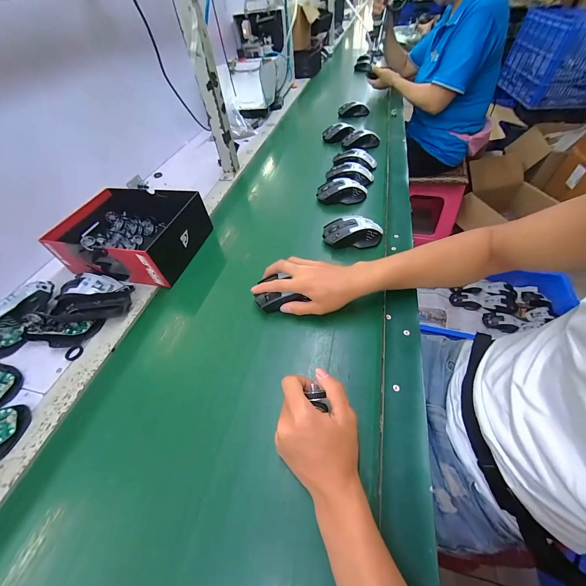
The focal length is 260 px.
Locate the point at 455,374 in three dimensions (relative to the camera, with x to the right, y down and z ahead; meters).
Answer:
(0.276, 0.139, 0.445)

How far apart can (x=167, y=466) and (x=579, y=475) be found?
0.46 meters

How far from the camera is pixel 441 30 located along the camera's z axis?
89.1cm

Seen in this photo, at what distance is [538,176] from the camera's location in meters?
1.55

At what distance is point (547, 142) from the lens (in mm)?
1747

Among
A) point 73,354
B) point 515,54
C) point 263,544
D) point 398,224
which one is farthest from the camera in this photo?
point 515,54

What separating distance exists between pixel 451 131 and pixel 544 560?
3.924 feet

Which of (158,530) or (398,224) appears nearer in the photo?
(158,530)

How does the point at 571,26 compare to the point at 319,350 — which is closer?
the point at 319,350

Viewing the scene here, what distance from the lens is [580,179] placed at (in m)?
1.32

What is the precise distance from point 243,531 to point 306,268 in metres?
0.33

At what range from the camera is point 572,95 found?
5.206 feet

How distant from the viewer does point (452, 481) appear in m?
0.39

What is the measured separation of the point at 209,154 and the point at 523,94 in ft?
6.92

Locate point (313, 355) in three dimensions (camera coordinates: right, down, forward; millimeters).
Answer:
(29, 89, 374)

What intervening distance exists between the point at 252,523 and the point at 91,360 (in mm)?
323

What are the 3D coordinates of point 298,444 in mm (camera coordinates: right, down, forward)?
(5, 141, 242)

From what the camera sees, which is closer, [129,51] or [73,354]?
[73,354]

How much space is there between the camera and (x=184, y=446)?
37.0 cm

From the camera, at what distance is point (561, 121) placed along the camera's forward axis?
5.484 ft

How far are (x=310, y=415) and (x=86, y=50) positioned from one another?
0.90 m

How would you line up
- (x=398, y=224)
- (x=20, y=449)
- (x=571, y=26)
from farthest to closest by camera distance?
1. (x=571, y=26)
2. (x=398, y=224)
3. (x=20, y=449)

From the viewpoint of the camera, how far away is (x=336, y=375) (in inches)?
13.80
